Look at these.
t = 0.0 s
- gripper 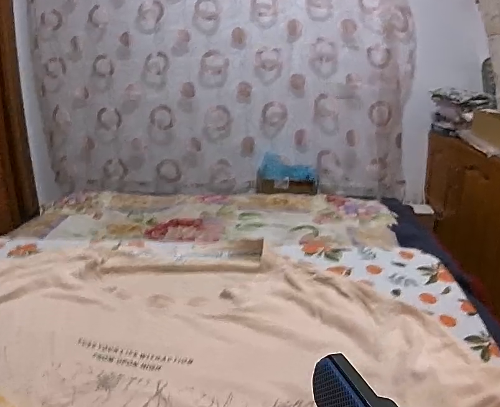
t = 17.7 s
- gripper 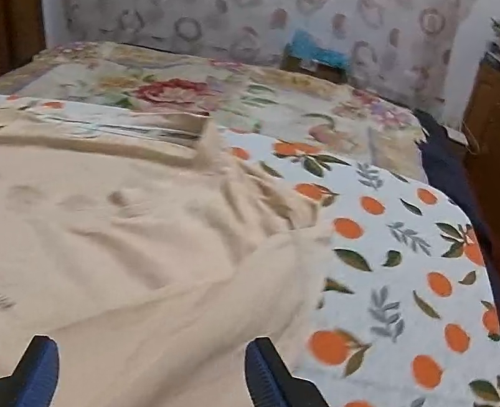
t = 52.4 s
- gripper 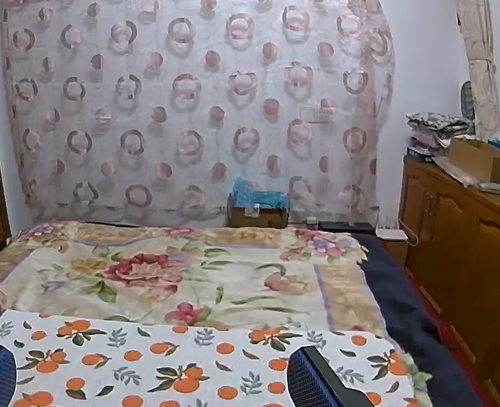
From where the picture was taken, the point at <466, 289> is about 1.46m away.
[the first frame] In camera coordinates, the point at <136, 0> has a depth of 1.92m.
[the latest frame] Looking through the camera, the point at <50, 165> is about 2.06m away.
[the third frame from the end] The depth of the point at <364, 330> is 0.30m.
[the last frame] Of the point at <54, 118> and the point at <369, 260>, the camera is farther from the point at <54, 118>.
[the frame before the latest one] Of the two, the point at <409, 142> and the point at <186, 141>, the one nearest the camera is the point at <186, 141>.
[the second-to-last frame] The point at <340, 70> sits 1.72m from the camera.
